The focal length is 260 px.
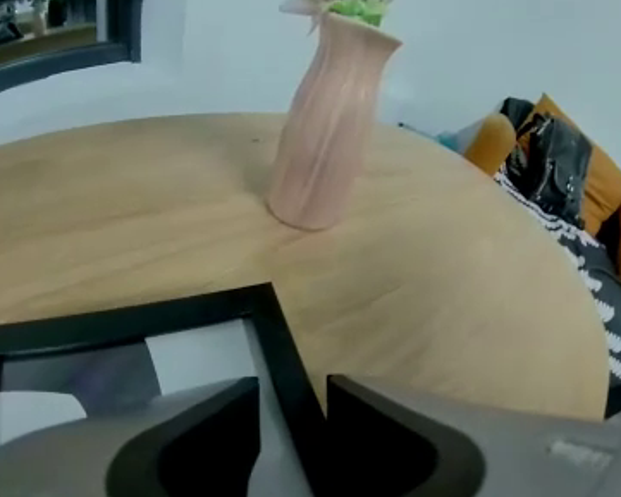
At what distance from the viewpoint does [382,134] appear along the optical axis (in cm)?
40.3

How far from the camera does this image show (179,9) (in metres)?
0.403

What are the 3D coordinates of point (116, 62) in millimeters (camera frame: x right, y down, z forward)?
(-568, -561, 545)

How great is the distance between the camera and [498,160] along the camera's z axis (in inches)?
22.75

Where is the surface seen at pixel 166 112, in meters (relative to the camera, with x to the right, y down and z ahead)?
(-0.354, -0.341, 0.540)

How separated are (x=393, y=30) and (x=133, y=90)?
46.25 inches

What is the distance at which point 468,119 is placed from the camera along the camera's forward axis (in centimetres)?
103.7

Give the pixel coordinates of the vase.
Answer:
(322,145)

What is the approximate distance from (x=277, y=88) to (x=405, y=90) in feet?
2.304

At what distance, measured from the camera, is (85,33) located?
483 millimetres

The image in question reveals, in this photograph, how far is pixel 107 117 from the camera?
1.422ft

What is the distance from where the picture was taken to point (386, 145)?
37.2 cm

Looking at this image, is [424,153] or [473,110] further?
[473,110]

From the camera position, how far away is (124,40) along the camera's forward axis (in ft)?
1.756

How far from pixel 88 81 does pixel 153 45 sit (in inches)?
7.96

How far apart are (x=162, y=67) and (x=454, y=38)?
1168mm
